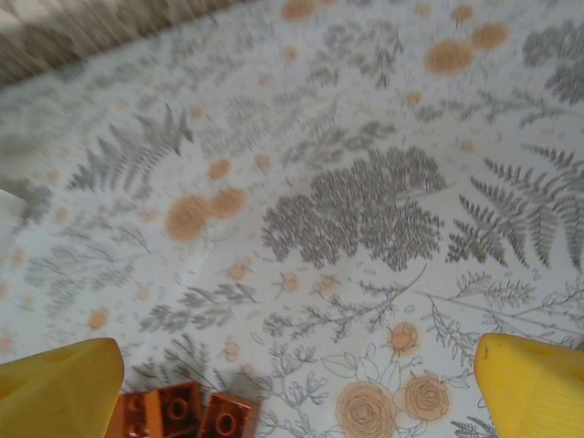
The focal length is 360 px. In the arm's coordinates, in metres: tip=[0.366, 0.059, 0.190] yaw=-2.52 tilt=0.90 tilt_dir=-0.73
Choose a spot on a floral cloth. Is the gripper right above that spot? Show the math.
Floral cloth: pixel (295, 198)
Spot straight below the gripper: (365, 371)
Offset right in the picture: about -0.045 m
Offset up in the picture: about 0.141 m
Picture right, in the arm's axes = (cos(yaw), sin(yaw)) = (cos(-2.52), sin(-2.52)) = (-0.813, -0.582)
Picture up, in the arm's axes = (-sin(yaw), cos(yaw)) = (0.582, -0.813)
Move = offset right * picture right + offset up * picture up = -0.045 * (-0.813, -0.582) + 0.141 * (0.582, -0.813) = (0.119, -0.088) m
New position = tip + move = (0.366, 0.059) + (0.119, -0.088) = (0.485, -0.029) m
Distance to move = sqrt(0.119^2 + (-0.088)^2) = 0.148 m
Lined up (within 0.02 m)? 0.148 >= 0.02, so no
